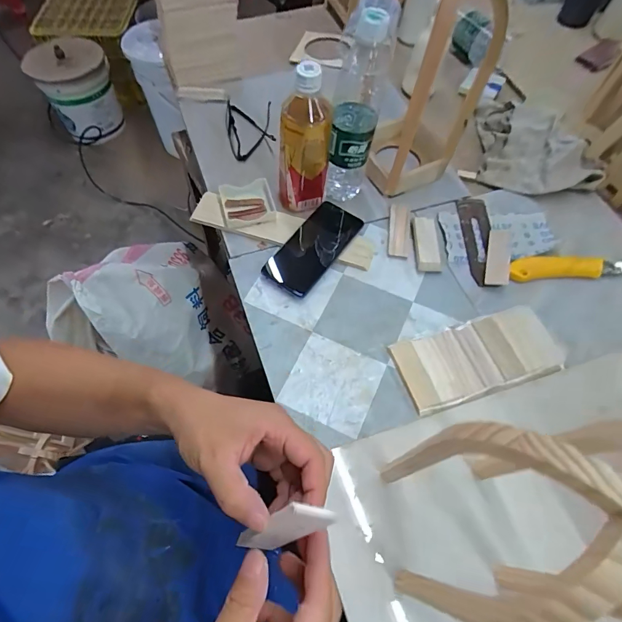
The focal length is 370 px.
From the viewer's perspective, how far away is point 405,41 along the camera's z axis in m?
0.826

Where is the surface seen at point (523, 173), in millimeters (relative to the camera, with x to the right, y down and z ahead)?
(333, -212, 644)

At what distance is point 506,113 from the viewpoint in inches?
27.21

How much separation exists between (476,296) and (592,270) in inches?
6.89

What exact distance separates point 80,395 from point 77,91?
1717 mm

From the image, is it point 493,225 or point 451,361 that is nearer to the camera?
point 451,361

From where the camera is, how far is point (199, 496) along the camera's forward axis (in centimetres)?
46.8

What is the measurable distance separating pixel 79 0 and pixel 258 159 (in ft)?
5.620

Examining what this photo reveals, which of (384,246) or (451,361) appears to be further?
(384,246)

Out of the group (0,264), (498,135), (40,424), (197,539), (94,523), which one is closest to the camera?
(94,523)

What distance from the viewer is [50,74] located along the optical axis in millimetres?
1487

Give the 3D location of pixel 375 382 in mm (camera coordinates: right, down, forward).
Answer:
(79, 92, 468)

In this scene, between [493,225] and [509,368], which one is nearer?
[509,368]

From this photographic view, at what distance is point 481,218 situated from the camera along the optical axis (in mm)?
620

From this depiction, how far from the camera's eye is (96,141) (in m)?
1.650

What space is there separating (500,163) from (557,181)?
8.9cm

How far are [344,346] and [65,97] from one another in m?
1.725

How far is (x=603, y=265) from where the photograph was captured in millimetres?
570

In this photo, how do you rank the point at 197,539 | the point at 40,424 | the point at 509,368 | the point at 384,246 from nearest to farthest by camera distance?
the point at 40,424, the point at 197,539, the point at 509,368, the point at 384,246

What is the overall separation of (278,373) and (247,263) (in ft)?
0.568

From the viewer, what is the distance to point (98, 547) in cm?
29.0

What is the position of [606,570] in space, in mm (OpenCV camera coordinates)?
(131, 116, 164)

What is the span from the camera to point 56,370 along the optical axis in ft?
1.082
